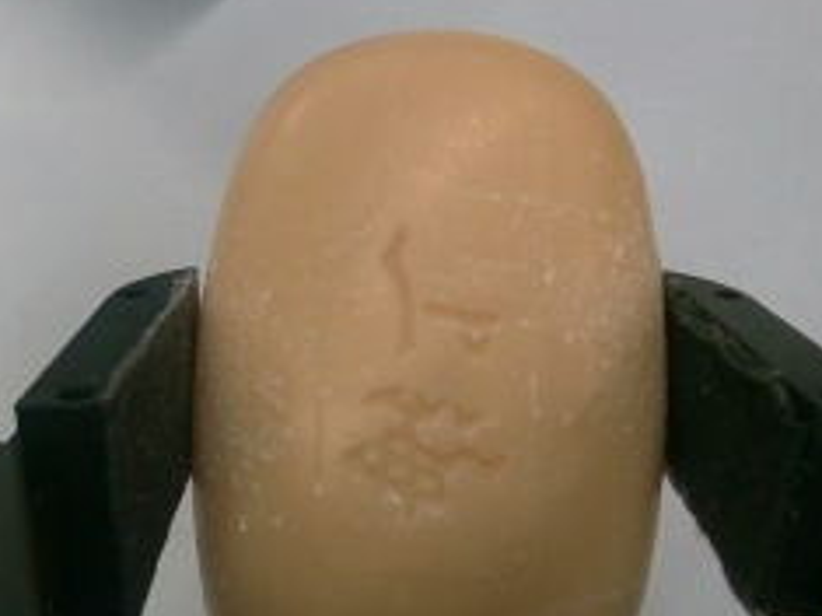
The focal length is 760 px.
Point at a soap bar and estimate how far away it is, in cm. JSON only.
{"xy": [428, 383], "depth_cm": 7.6}
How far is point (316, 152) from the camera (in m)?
0.083
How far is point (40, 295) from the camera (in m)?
0.194
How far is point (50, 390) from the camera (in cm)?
7.1
